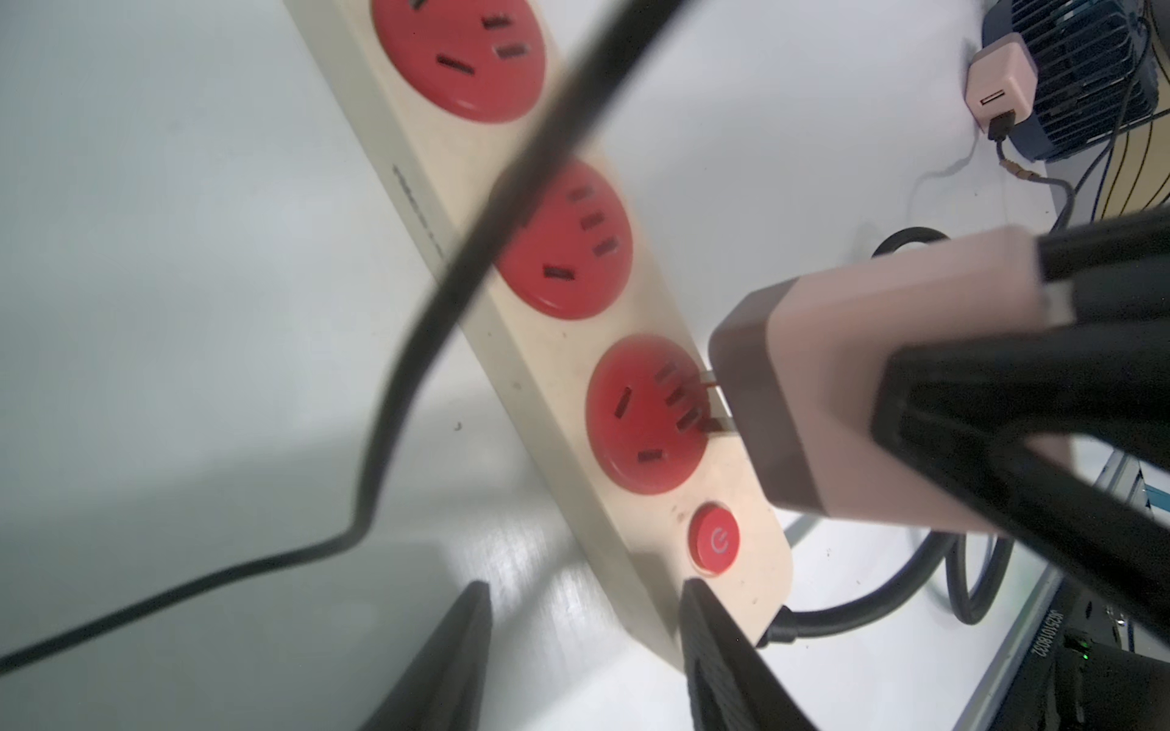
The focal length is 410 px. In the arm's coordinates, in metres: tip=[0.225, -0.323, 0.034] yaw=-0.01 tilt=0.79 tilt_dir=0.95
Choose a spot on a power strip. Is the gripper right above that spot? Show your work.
Power strip: at (440, 130)
Spot straight below the gripper: (548, 569)
Offset right in the image ≈ -0.038 m
Offset up in the image ≈ 0.092 m
Image right, in the arm's axes = (cos(yaw), sin(yaw)) = (cos(-0.01), sin(-0.01)) = (1.000, -0.010)
Image up, in the arm's axes = (-sin(yaw), cos(yaw)) = (0.010, 1.000)
Move = offset right · image right + offset up · image up = -0.038 · (1.000, -0.010) + 0.092 · (0.010, 1.000) = (-0.037, 0.092) m
New position = tip + move = (0.225, -0.323) + (-0.037, 0.092) = (0.188, -0.231) m
Distance to move = √((-0.037)² + 0.092²) = 0.099 m
Lined up (within 0.02 m)? 0.099 ≥ 0.02, so no
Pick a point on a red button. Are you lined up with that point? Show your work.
Red button: at (713, 524)
Spot straight below the gripper: (548, 569)
Offset right in the image ≈ 0.031 m
Offset up in the image ≈ 0.013 m
Image right, in the arm's axes = (cos(yaw), sin(yaw)) = (cos(-0.01), sin(-0.01)) = (1.000, -0.010)
Image up, in the arm's axes = (-sin(yaw), cos(yaw)) = (0.010, 1.000)
Move = offset right · image right + offset up · image up = 0.031 · (1.000, -0.010) + 0.013 · (0.010, 1.000) = (0.031, 0.013) m
New position = tip + move = (0.225, -0.323) + (0.031, 0.013) = (0.256, -0.310) m
Distance to move = √(0.031² + 0.013²) = 0.034 m
Lined up (within 0.02 m)? 0.034 ≥ 0.02, so no
